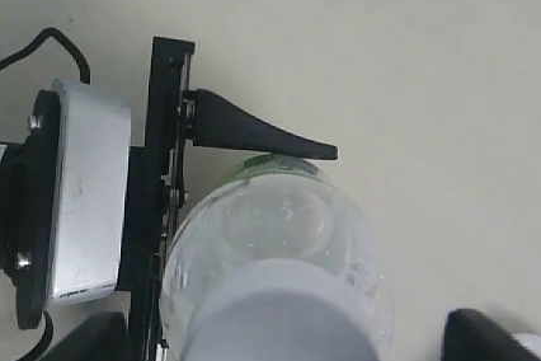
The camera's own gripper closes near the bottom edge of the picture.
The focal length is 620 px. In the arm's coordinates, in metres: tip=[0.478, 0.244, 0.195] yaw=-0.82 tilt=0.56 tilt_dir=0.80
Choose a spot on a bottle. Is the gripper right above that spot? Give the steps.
Bottle: pixel (276, 308)
Where the gripper would land: (289, 358)
Error right in the image ≈ -0.002 m
Error up in the image ≈ 0.009 m
Image right, in the arm's axes = (cos(yaw), sin(yaw)) = (cos(-0.82), sin(-0.82)) = (0.682, -0.731)
Image up, in the arm's axes = (-sin(yaw), cos(yaw)) = (0.731, 0.682)
Move = error right * image right + error up * image up = -0.002 * (0.682, -0.731) + 0.009 * (0.731, 0.682) = (0.005, 0.008) m
Target = tip + move = (0.478, 0.244) + (0.005, 0.008) = (0.483, 0.252) m
Distance to move = sqrt(0.005^2 + 0.008^2) = 0.009 m
Lined up (within 0.02 m)? 0.009 < 0.02, so yes
